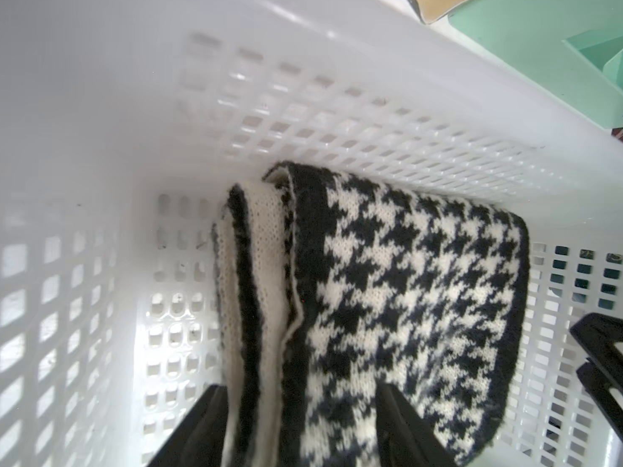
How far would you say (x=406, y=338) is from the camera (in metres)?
0.14

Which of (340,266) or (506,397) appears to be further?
(506,397)

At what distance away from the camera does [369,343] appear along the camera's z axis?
0.407 feet

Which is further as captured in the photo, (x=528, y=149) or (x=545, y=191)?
(x=545, y=191)

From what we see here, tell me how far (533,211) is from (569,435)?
164 millimetres

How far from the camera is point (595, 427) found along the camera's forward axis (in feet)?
0.70

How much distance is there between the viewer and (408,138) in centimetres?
10.8

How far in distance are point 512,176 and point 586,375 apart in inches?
3.98

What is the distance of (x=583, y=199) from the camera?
18.5 cm

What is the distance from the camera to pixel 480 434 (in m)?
0.19

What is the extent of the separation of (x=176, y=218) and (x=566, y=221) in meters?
0.27

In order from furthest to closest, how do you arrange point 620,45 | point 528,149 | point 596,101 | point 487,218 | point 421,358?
point 596,101
point 620,45
point 487,218
point 421,358
point 528,149

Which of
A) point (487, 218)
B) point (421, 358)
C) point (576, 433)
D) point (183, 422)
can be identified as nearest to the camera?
point (183, 422)

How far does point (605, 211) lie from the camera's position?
192 mm

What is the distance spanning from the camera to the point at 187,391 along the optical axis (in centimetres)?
16.0

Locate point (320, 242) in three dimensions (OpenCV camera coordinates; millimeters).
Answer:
(3, 3, 108)

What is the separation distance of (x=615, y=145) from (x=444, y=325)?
4.44 inches

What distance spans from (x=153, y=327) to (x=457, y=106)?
0.17 metres

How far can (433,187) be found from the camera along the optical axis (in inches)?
6.38

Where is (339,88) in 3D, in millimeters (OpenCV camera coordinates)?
(8, -38, 80)

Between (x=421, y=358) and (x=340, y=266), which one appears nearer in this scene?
(x=340, y=266)

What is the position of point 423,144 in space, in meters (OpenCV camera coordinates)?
(0.044, -0.033, 0.114)

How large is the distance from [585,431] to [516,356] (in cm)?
9.1
